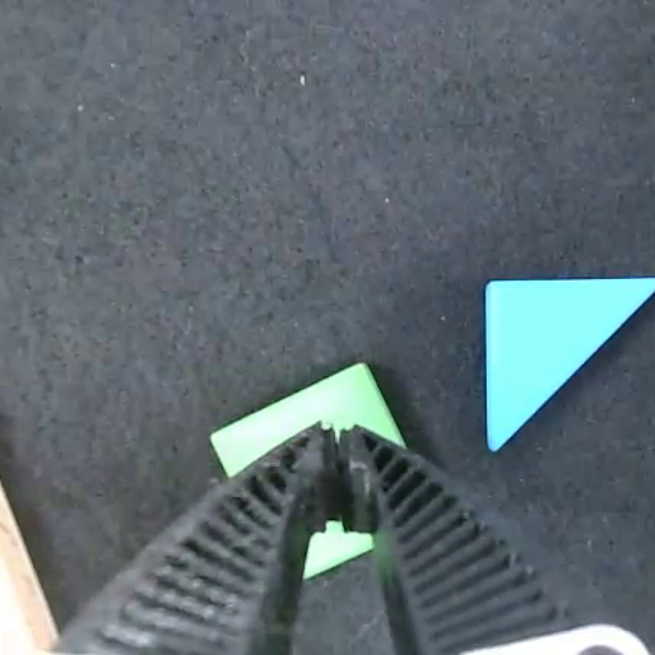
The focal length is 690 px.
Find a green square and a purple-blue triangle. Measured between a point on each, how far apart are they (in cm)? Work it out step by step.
Green square: at (346, 401), depth ≈ 14.3 cm
Purple-blue triangle: at (548, 326), depth ≈ 13.9 cm
Difference in the image plane ≈ 4.4 cm
Depth difference = 14.3 - 13.9 = 0.4 cm
Total distance = sqrt(difference in the image plane^2 + depth difference^2) = sqrt(4.4^2 + 0.4^2) = 4.4 cm
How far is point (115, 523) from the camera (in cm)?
15.3
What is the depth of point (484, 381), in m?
0.148
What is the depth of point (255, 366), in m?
0.151
